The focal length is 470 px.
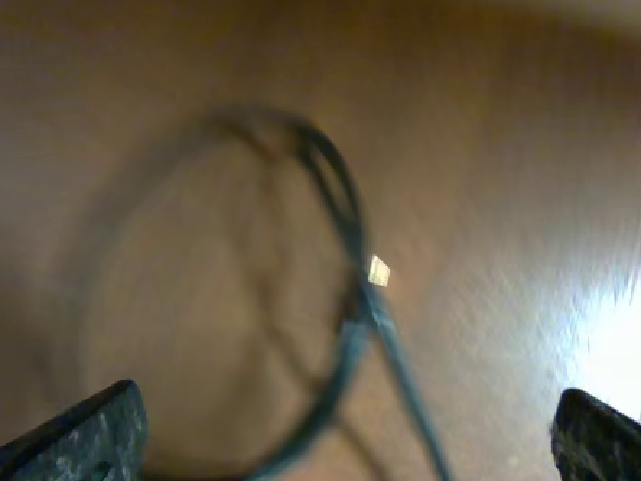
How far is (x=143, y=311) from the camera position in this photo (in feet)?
0.70

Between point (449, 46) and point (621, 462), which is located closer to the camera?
point (621, 462)

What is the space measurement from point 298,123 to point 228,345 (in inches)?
4.23

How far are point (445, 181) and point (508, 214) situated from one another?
3.2 cm

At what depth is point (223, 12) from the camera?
0.24 m

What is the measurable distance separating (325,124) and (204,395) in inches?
5.25

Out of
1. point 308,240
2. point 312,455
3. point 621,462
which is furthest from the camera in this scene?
point 308,240

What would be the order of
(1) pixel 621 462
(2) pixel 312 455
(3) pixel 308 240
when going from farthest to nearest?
(3) pixel 308 240 > (2) pixel 312 455 > (1) pixel 621 462

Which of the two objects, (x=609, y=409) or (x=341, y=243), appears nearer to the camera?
(x=609, y=409)

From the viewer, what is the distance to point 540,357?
192 mm

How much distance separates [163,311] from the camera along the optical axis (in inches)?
8.34

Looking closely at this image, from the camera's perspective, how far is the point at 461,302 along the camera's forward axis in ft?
0.66

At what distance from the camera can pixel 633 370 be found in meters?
0.19

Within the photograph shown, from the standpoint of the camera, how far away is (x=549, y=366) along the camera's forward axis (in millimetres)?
191

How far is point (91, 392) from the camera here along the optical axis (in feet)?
0.68

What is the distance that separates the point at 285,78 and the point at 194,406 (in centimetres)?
15.7

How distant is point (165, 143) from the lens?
22.9cm

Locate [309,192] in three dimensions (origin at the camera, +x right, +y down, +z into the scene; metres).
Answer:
(-0.005, -0.022, 0.218)

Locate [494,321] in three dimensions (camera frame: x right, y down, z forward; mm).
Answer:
(75, 35, 197)

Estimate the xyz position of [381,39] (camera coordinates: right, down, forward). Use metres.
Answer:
(0.031, -0.100, 0.231)

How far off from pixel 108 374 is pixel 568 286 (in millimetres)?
203

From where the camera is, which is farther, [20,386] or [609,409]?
[20,386]

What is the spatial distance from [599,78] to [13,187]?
28.6 centimetres
